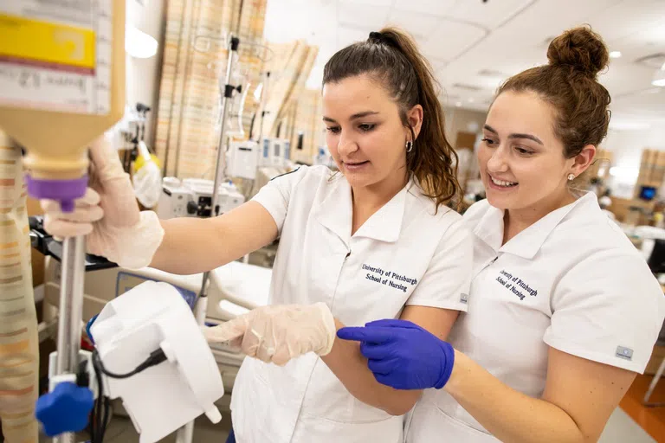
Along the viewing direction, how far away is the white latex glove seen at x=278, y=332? The white latex glove seen at x=278, y=332 has a depth from the camera of 67.2 centimetres.
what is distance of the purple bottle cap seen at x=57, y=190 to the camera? From the look of it, the purple bottle cap seen at x=57, y=190 is 43.5 centimetres from the camera.
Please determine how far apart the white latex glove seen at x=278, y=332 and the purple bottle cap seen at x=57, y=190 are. Measured in 3D, the distance from the white latex glove seen at x=278, y=332 to the purple bottle cap seen at x=57, y=190 is 35.4 centimetres.
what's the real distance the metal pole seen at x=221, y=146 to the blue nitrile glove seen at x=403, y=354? The metal pole seen at x=221, y=146 and the blue nitrile glove seen at x=403, y=354 are 103.3 centimetres apart.
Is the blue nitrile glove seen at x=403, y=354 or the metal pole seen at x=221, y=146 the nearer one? The blue nitrile glove seen at x=403, y=354 and the metal pole seen at x=221, y=146 differ in depth, and the closer of them is the blue nitrile glove.
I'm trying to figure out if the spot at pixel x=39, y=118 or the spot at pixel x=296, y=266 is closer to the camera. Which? Of the spot at pixel x=296, y=266 and the spot at pixel x=39, y=118, the one nearer the lens is the spot at pixel x=39, y=118.
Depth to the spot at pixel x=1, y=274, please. The range from the camera to the spot at pixel x=1, y=274 is 104.1 centimetres.
